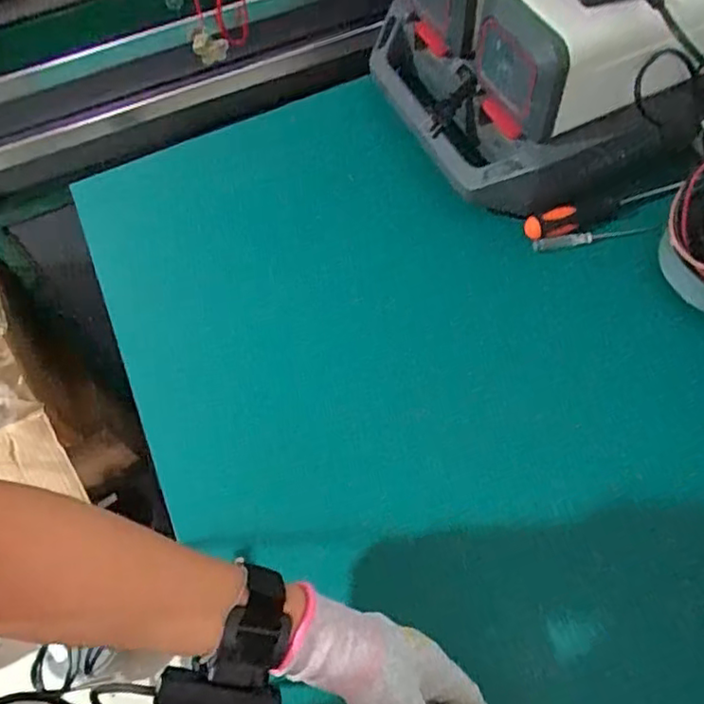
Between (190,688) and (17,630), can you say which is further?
(190,688)

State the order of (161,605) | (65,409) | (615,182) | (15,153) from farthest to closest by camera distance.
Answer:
(65,409), (15,153), (615,182), (161,605)

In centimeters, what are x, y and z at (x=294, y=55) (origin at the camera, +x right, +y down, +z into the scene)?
(-7.2, -37.0, 78.0)

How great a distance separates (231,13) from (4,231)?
16.58 inches

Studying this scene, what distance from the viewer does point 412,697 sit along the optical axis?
354mm

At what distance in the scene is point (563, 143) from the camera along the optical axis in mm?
554

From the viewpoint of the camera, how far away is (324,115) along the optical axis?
686mm

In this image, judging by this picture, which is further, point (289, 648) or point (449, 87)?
point (449, 87)

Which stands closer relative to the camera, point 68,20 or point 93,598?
point 93,598

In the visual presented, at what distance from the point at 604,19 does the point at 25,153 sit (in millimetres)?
626

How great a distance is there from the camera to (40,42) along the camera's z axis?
0.620 m

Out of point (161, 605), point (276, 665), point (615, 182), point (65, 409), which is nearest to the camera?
point (161, 605)

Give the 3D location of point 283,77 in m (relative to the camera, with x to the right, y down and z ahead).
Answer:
(-0.087, -0.348, 0.791)

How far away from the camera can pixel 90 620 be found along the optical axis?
0.974 ft

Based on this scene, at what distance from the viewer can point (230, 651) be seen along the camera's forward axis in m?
0.332

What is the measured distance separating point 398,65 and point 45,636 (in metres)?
0.620

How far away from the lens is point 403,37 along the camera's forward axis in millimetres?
678

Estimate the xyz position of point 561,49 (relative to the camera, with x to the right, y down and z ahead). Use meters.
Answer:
(0.167, -0.242, 0.503)

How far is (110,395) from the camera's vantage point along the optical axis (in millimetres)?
1105

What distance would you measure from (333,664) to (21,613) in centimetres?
16.3

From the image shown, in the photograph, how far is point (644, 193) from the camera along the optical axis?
0.596m

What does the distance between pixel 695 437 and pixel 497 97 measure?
35.4cm

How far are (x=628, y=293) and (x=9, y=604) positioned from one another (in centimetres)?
52.8
